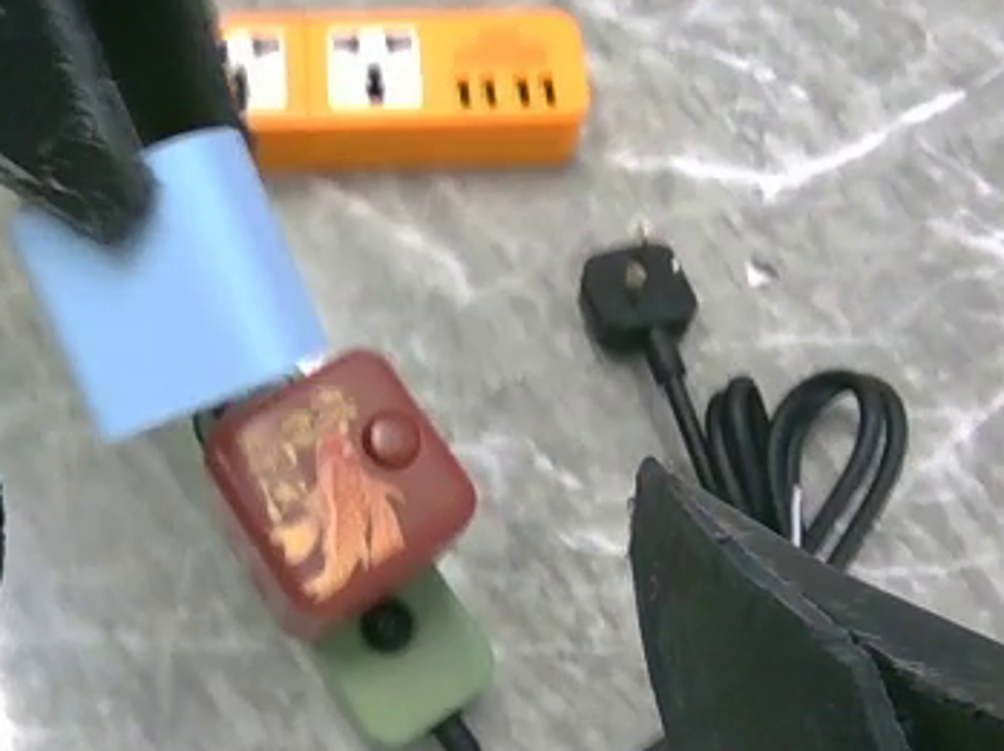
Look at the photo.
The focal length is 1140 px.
Q1. If the image were flipped left-to-right, on which side of the plug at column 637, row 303 would the red block at column 343, row 490 be, left or right?
A1. right

Q2. With scissors working down from the picture's top, which of the red block at column 343, row 490 or the plug do they reach first?
A2. the plug

Q3. Compared with the plug, which side edge of the frame is the red block at column 343, row 490 farther from, right or left?
A3. right

